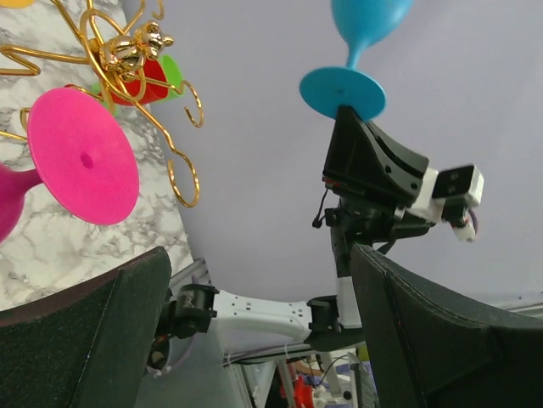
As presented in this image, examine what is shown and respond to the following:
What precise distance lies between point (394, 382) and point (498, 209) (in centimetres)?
83.3

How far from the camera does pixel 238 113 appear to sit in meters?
0.871

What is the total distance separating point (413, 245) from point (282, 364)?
0.908 meters

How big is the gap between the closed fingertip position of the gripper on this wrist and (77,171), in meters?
0.104

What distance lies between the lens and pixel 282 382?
57.39 inches

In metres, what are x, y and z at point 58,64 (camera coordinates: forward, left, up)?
(0.587, 0.387, 0.257)

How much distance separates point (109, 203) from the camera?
0.606 feet

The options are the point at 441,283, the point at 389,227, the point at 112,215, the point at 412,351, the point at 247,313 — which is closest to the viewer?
the point at 412,351

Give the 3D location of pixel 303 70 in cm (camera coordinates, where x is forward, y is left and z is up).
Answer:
(82.4, -7.1, 34.4)

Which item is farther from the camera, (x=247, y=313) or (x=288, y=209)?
(x=288, y=209)

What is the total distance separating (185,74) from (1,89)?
18.89 inches

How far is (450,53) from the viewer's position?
74.0 cm

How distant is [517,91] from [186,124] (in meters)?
0.798

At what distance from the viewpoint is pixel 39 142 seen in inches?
5.86

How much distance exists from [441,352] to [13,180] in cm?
22.3

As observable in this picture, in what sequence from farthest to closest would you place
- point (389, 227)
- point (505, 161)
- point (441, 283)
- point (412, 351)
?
point (441, 283)
point (505, 161)
point (389, 227)
point (412, 351)

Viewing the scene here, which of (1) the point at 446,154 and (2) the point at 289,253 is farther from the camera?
(2) the point at 289,253

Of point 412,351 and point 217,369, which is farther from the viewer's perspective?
point 217,369

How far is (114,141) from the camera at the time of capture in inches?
7.93

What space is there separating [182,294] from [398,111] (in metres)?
0.626

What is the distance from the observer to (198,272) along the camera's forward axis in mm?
896

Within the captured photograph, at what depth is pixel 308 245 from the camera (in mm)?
878

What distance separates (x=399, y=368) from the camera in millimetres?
93

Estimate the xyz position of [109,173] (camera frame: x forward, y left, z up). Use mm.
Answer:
(194, 97, 20)

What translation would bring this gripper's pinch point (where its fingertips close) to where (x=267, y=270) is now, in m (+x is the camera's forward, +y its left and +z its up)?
(0.762, 0.012, -0.151)

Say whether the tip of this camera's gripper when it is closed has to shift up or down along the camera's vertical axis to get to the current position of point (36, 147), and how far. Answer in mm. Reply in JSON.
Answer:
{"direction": "up", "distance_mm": 46}

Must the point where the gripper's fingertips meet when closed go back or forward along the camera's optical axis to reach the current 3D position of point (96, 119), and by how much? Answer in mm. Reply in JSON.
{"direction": "forward", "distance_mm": 41}
